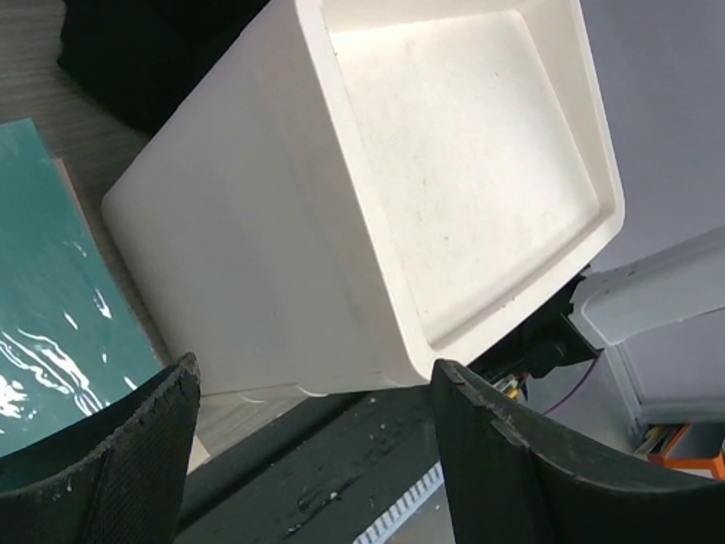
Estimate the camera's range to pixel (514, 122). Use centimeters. 37.1
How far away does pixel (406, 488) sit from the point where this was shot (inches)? 22.0
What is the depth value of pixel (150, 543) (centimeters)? 10.1
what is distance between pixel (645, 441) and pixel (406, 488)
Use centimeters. 48.7
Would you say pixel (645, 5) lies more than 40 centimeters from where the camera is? yes
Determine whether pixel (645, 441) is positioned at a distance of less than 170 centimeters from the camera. yes
